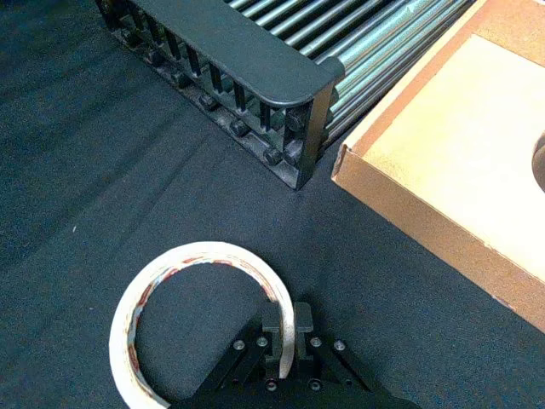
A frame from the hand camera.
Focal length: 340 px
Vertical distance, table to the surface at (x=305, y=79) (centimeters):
8.7
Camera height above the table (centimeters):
18.7
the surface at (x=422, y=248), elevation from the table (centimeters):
0.0
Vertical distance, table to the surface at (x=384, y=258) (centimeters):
0.0
